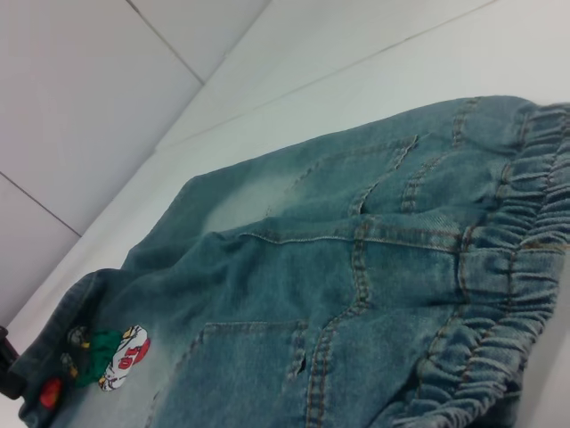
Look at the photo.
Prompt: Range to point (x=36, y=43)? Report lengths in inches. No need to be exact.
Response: The depth is 35 inches.

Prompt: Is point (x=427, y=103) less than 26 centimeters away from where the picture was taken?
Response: no

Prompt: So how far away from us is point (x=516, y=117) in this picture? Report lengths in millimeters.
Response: The depth is 343 millimeters.

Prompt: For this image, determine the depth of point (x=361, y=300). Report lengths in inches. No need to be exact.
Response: It's about 12 inches away.

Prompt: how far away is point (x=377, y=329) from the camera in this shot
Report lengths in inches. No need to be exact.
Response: 12 inches or so.

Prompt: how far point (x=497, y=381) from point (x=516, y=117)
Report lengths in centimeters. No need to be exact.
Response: My estimate is 18 centimeters.

